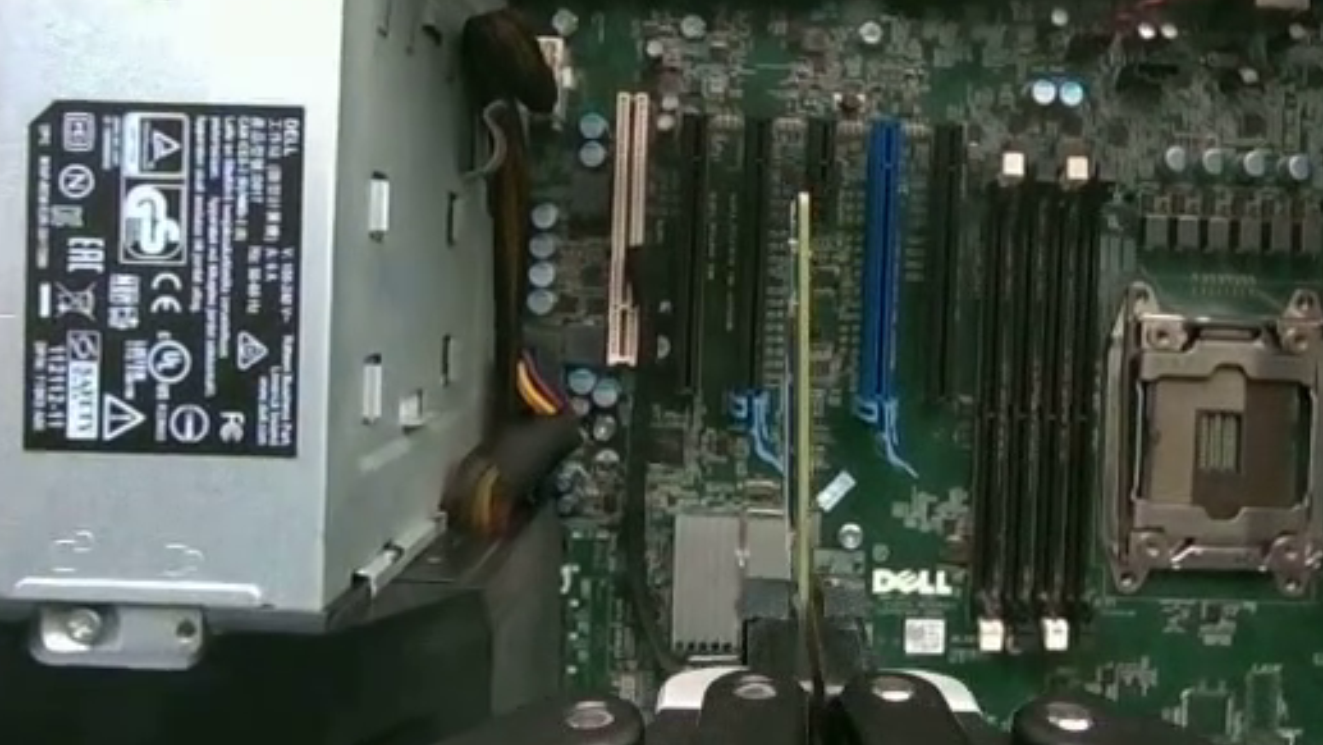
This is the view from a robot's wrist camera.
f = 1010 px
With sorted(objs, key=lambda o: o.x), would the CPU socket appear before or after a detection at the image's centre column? after
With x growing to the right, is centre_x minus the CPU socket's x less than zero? yes
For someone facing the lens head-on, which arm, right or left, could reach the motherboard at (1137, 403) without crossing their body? left
